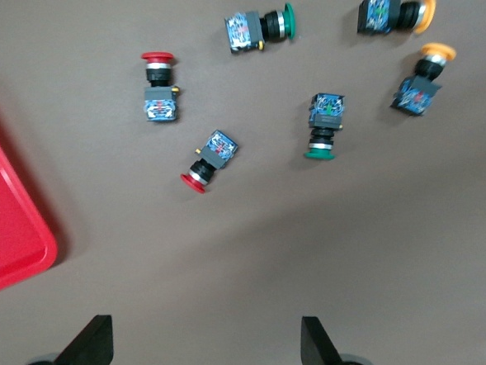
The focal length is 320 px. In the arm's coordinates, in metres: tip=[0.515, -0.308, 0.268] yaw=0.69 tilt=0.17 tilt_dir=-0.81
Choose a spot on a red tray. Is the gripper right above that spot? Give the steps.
Red tray: pixel (7, 241)
Where the gripper would land: (217, 196)
Error right in the picture ~ -0.291 m
Error up in the picture ~ -0.054 m
Picture right, in the arm's axes = (cos(yaw), sin(yaw)) = (cos(0.69), sin(0.69)) = (0.771, 0.637)
Picture up, in the arm's axes = (-sin(yaw), cos(yaw)) = (-0.637, 0.771)
Move = error right * picture right + error up * picture up = -0.291 * (0.771, 0.637) + (-0.054) * (-0.637, 0.771) = (-0.190, -0.227) m
New position = tip + move = (0.515, -0.308) + (-0.190, -0.227) = (0.325, -0.535) m
Length of the move = sqrt((-0.190)**2 + (-0.227)**2) = 0.296 m
Lined up (within 0.02 m)? 0.296 >= 0.02, so no
